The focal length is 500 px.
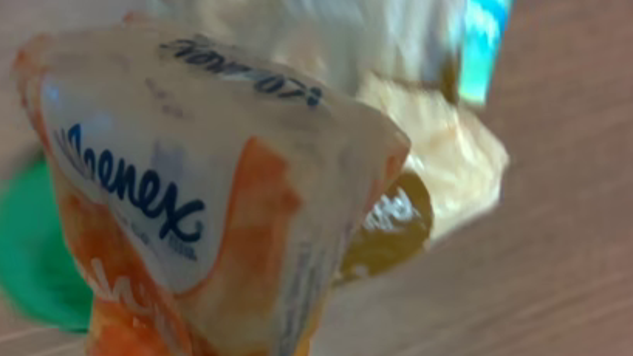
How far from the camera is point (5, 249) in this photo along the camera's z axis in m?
0.144

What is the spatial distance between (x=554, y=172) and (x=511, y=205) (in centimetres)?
2.7

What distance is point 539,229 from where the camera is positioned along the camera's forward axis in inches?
11.42

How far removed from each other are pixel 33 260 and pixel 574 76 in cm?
25.4

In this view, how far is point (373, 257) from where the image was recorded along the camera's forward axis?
234 millimetres

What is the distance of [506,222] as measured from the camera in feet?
0.930

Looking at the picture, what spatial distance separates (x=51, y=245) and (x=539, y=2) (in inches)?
9.09

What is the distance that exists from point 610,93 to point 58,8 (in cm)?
26.3

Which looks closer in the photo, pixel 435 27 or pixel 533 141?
pixel 435 27

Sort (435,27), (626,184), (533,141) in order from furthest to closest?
(626,184) > (533,141) > (435,27)

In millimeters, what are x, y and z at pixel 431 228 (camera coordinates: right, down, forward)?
(49, 22, 228)

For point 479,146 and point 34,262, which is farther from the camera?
point 479,146

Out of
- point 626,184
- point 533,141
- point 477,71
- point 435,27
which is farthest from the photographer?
point 626,184

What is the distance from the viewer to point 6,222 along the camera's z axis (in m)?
0.141

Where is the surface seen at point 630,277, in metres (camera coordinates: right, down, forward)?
(0.183, 0.059, 0.316)

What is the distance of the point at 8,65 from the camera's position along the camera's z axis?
0.663ft

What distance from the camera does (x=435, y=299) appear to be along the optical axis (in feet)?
0.957

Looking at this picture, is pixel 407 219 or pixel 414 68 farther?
pixel 407 219

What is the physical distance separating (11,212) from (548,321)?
0.298m

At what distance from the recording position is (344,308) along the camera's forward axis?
0.281 metres

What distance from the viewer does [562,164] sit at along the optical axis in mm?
278

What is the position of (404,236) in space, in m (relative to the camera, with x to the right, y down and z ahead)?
(0.038, 0.026, 0.227)

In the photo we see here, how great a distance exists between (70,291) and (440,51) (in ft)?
0.505
